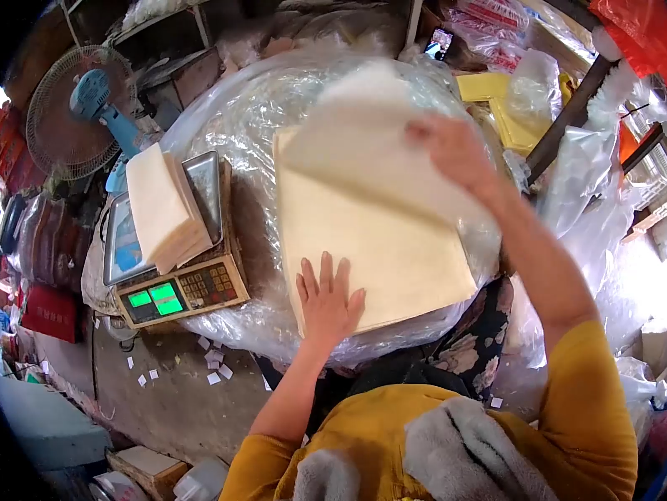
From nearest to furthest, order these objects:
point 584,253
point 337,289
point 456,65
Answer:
point 337,289
point 584,253
point 456,65

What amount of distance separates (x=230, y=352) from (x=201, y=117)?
2.709 ft

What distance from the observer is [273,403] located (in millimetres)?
338

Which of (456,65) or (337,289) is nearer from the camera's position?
(337,289)

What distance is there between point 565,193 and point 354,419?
0.492 m

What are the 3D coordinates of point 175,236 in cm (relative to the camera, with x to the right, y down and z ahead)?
(-25.5, -2.0, 35.6)

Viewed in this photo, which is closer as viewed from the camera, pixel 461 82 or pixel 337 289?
pixel 337 289

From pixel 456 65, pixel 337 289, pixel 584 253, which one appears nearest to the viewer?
pixel 337 289

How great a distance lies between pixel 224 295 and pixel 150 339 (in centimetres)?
81.8

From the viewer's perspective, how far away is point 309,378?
14.55 inches

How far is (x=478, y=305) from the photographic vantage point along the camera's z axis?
504mm

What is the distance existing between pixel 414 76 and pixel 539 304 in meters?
0.698

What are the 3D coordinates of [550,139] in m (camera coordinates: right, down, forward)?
(0.435, -0.227, 0.343)

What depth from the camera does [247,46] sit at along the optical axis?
67.5 centimetres

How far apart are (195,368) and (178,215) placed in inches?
31.35

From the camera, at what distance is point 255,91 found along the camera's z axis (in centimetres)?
68.0

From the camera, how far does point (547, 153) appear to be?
0.360 meters

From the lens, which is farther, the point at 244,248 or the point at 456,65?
the point at 456,65

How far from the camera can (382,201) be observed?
19.28 inches

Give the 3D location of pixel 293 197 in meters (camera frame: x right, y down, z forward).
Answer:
(-0.081, -0.106, 0.508)

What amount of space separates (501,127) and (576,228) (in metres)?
0.397

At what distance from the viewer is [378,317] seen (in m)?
0.449

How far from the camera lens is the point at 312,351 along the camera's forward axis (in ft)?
1.298
